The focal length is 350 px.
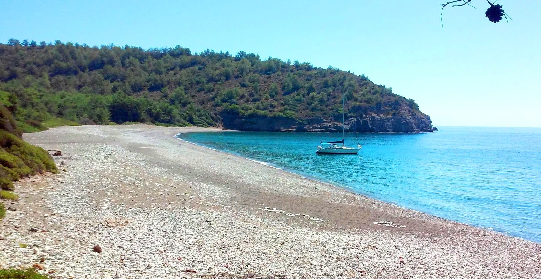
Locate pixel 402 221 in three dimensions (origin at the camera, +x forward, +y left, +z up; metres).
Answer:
(14.70, -5.53, -3.42)

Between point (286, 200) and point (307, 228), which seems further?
point (286, 200)

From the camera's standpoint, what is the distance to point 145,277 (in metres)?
6.66

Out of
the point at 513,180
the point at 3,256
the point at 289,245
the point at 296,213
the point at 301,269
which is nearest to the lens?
the point at 3,256

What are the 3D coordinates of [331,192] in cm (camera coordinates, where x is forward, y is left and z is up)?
(2016, -352, -306)

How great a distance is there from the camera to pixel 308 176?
28484 mm

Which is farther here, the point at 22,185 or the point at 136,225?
the point at 22,185

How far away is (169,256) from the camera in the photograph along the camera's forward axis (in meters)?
7.83

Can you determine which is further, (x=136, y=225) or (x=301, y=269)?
(x=136, y=225)

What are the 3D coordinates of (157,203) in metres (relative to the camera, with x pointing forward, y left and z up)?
(12.98, 4.18, -2.37)

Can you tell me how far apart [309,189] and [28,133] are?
1344 inches

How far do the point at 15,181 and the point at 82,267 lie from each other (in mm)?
7157

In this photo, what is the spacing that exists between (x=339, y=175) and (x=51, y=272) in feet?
85.5

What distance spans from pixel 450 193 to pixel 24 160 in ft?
79.4

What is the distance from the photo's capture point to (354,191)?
22.8m

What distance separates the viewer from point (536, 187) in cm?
2753

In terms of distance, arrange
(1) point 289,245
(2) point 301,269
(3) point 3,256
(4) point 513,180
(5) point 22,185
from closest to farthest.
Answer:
(3) point 3,256 → (2) point 301,269 → (1) point 289,245 → (5) point 22,185 → (4) point 513,180

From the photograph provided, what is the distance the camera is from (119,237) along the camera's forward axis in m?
8.65

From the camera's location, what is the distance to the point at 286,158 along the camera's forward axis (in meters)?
41.4

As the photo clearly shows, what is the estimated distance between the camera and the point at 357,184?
26062 mm

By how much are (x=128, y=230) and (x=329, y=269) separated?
17.3 feet

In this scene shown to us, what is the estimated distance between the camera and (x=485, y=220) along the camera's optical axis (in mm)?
16984

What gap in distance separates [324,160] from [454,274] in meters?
34.2
